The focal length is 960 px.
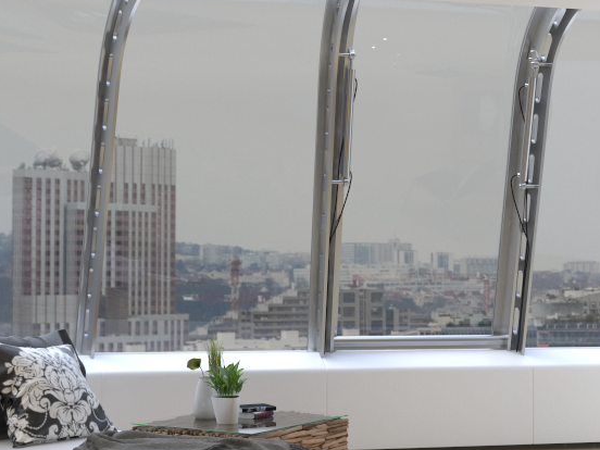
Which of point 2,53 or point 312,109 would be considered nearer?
point 2,53

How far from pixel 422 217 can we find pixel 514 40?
4.74 feet

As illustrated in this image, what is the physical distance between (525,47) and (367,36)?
115 cm

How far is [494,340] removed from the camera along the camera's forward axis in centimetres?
730

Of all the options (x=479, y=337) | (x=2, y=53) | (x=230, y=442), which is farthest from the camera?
(x=479, y=337)

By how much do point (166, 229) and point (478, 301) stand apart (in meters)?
2.44

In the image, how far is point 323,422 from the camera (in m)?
5.65

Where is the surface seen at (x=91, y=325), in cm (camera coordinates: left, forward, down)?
(145, 682, 71)

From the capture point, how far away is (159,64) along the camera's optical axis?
6732mm

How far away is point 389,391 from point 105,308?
2135mm

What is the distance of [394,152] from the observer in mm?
7068

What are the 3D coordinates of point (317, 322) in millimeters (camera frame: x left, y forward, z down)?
(-135, 7181, 727)

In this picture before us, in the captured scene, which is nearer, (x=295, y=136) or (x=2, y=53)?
(x=2, y=53)

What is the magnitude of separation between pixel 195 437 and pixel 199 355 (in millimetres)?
2592

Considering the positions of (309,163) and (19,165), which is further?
(309,163)

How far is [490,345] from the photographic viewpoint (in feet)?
24.0

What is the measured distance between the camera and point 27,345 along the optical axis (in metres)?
5.05

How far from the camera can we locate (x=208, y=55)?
6748 millimetres

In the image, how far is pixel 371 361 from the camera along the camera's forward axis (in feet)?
22.8

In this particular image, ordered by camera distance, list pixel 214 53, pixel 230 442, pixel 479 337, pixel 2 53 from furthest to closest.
pixel 479 337 → pixel 214 53 → pixel 2 53 → pixel 230 442

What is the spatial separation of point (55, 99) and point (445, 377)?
10.8ft

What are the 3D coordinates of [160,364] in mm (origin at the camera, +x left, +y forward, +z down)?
(971, 6763, 976)

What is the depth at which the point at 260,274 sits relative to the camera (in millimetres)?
7141
